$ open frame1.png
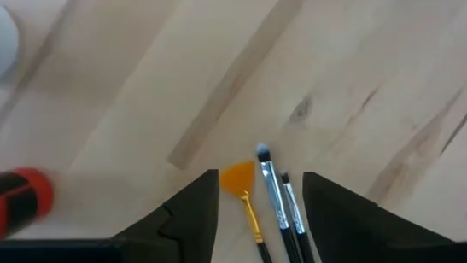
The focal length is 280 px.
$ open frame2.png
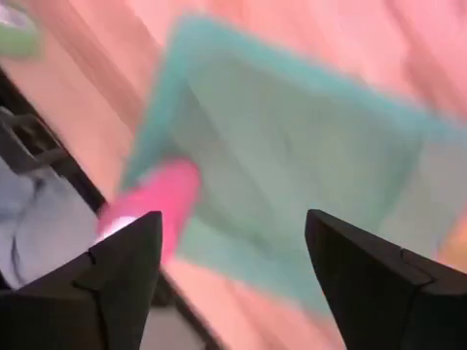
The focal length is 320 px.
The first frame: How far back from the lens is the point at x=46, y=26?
15.6cm
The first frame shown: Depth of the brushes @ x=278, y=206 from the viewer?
16.2cm
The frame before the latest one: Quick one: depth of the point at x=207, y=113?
16.0cm
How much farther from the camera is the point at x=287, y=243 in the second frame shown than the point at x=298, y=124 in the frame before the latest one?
17.0cm
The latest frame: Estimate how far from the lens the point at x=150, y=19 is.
28.6cm
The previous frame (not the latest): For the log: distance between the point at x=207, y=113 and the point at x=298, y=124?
5.3cm
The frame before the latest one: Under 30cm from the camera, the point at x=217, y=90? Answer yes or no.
yes
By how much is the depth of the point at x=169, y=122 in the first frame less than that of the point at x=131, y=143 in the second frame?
15.2cm
